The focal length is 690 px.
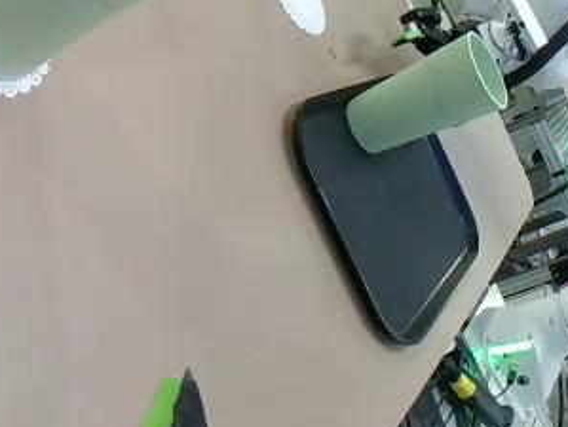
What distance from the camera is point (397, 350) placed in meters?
0.665

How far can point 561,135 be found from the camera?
2783 mm

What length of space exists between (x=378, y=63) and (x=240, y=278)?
1.473 ft

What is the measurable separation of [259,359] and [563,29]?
0.569 m

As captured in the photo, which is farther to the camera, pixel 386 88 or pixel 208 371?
pixel 386 88

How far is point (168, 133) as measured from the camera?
0.504m

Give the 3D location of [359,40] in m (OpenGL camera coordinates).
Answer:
(0.092, 0.215, -0.834)

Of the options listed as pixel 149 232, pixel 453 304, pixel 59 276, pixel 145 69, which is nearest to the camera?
pixel 59 276

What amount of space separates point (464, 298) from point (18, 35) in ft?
2.080

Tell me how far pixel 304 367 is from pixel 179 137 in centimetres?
20.4

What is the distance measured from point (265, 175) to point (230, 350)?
0.165 meters

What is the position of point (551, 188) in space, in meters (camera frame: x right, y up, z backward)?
(1.131, 0.094, -2.762)

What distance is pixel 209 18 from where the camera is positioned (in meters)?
0.591

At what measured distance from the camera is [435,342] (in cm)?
73.7

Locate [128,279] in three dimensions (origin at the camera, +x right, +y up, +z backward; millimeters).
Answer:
(-100, -43, -431)

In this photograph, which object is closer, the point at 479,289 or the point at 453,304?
the point at 453,304

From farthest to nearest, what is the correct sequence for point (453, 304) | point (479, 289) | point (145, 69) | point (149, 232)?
point (479, 289)
point (453, 304)
point (145, 69)
point (149, 232)

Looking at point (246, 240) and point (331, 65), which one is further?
point (331, 65)

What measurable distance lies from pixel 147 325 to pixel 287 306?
0.152 m

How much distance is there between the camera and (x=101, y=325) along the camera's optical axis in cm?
40.3

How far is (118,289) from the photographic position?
0.422 metres

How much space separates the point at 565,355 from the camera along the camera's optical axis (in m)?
1.132

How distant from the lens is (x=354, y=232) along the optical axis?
66.3 centimetres
